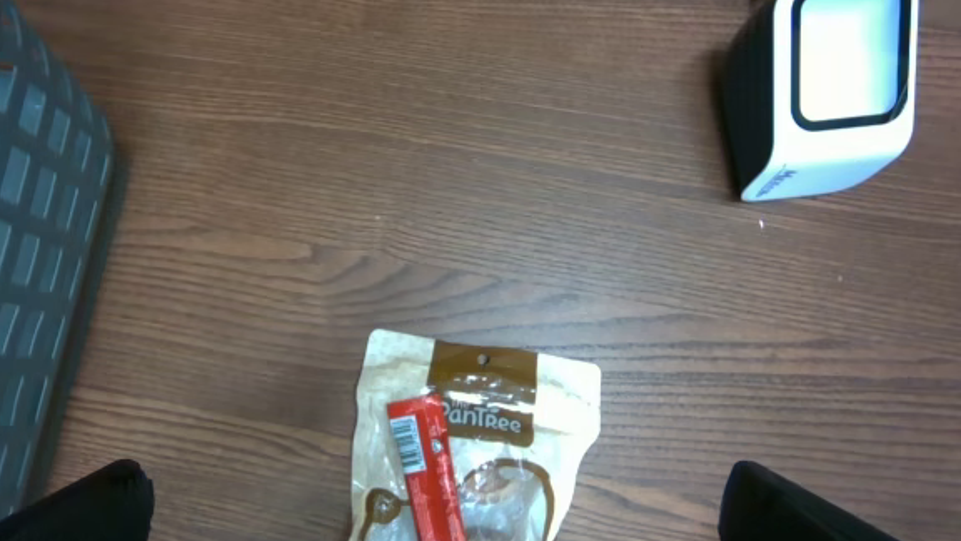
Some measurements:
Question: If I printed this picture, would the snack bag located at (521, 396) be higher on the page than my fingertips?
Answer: yes

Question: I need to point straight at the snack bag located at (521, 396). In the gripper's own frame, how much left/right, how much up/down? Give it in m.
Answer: right: 0.058 m, then down: 0.132 m

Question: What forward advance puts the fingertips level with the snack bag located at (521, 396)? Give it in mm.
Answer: 210 mm

